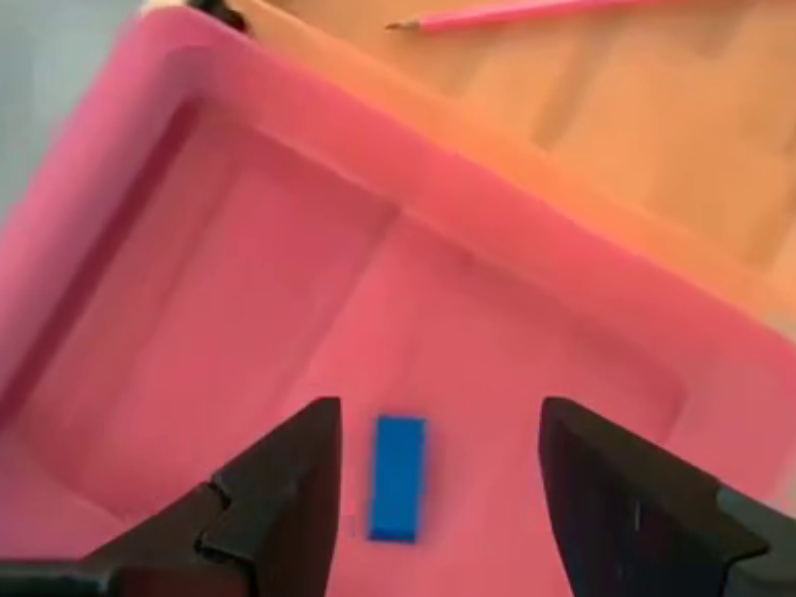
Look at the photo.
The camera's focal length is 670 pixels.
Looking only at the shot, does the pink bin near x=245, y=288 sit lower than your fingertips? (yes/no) No.
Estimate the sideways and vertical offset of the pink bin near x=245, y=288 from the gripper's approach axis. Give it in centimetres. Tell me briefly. Move the gripper 7.2 cm left and 2.8 cm down.
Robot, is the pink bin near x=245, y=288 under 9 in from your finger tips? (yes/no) Yes
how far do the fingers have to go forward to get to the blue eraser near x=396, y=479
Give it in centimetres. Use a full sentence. The approach depth from the fingertips to the blue eraser near x=396, y=479 is about 12.5 cm.
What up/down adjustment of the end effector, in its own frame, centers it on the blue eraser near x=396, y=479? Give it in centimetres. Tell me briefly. Move 9.3 cm down.
